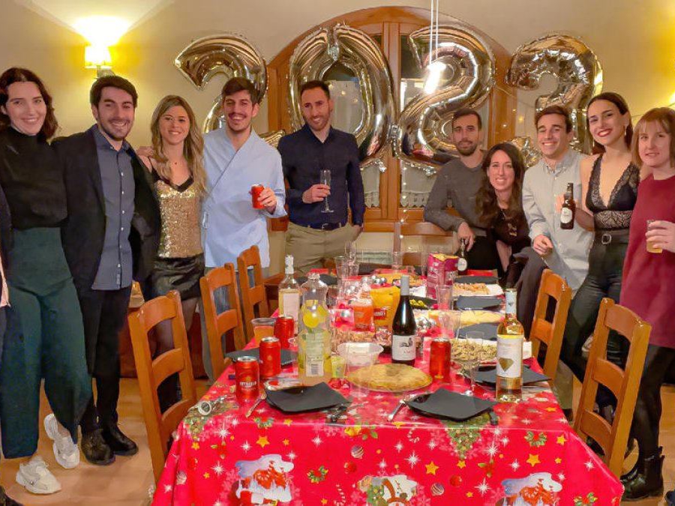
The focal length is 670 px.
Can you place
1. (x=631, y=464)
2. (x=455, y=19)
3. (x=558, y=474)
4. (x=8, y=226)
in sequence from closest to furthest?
(x=558, y=474)
(x=8, y=226)
(x=631, y=464)
(x=455, y=19)

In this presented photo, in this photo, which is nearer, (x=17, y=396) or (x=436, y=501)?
(x=436, y=501)

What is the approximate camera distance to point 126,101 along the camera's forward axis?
9.44 ft

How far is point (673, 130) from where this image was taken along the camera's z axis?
8.06 feet

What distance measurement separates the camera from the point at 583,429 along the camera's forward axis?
6.11 ft

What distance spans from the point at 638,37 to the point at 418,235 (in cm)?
216

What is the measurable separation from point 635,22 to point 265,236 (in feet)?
10.3

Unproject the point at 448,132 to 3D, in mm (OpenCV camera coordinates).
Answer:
(805, -878, 4842)

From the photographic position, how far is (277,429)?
147 cm

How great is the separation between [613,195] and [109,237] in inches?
85.8

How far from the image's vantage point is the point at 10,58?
5065 millimetres

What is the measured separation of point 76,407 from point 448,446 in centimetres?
200

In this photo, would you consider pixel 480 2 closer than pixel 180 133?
No

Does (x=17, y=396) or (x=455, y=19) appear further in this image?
(x=455, y=19)

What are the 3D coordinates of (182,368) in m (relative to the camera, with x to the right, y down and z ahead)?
(-0.47, 0.35, 2.02)

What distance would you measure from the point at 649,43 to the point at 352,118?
2162mm

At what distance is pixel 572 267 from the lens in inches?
125

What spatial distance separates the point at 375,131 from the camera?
15.3 ft

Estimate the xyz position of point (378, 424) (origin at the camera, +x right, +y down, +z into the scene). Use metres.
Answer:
(0.09, 0.37, 1.46)

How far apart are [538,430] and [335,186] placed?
2.78 m

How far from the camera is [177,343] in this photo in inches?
79.2

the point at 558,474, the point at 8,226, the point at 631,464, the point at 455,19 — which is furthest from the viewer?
the point at 455,19

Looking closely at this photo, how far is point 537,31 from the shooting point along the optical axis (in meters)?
4.76
